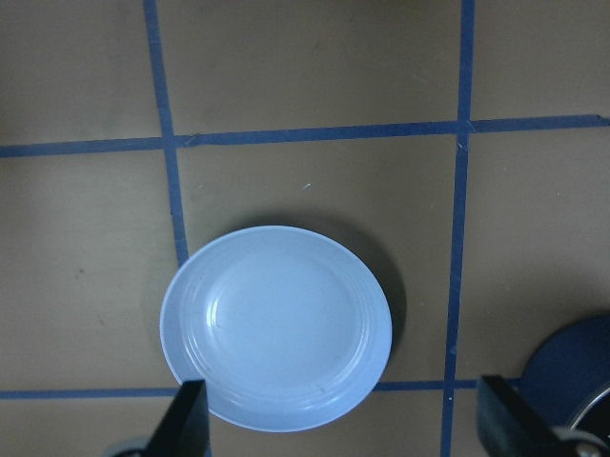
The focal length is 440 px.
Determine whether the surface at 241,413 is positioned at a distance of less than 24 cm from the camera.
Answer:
No
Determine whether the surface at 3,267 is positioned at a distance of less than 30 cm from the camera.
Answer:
No
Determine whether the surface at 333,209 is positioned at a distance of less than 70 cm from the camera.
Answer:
Yes
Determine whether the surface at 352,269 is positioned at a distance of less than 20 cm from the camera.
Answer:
No
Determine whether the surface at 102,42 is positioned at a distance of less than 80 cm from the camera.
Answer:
Yes
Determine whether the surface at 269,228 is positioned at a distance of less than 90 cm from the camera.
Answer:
Yes
